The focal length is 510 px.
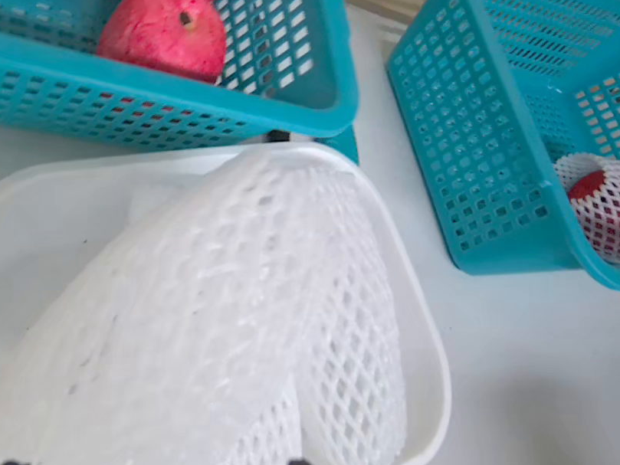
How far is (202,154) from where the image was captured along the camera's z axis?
0.25 metres

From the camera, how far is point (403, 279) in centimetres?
31.9

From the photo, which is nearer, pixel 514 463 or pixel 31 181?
pixel 31 181

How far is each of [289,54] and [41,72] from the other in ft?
0.53

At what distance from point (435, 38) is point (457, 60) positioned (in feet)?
0.10

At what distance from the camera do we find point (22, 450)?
0.476ft

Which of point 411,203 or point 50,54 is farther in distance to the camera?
point 411,203

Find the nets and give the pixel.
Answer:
(182, 335)

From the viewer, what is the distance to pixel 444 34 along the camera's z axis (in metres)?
0.43

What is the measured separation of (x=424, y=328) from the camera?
1.033ft

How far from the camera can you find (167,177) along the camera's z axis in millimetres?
233

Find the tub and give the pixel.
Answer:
(29, 247)

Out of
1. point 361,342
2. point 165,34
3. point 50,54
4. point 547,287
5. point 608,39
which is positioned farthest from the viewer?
point 608,39

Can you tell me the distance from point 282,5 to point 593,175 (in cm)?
33.0

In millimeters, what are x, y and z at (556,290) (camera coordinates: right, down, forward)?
(199, 45, 530)

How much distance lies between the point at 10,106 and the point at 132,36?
0.07m

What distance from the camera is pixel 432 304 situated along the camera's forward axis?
0.42 meters

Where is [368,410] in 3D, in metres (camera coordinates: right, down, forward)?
(0.024, 0.080, 0.271)

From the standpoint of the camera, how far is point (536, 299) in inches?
19.95
